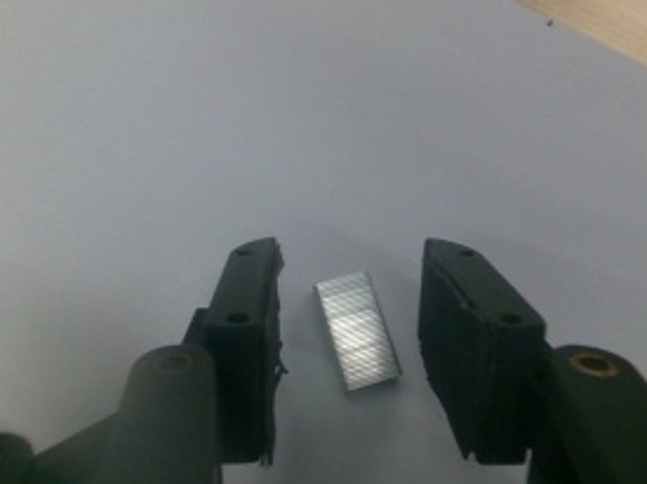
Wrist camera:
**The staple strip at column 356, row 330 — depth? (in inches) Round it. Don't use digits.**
four inches

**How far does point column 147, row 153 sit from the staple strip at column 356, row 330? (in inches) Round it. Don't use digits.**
three inches

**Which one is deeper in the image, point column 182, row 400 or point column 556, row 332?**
point column 556, row 332

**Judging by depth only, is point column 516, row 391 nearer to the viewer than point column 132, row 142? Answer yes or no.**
yes

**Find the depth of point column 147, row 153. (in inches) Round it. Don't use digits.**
five inches

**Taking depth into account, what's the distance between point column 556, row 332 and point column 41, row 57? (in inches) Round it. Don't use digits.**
six inches

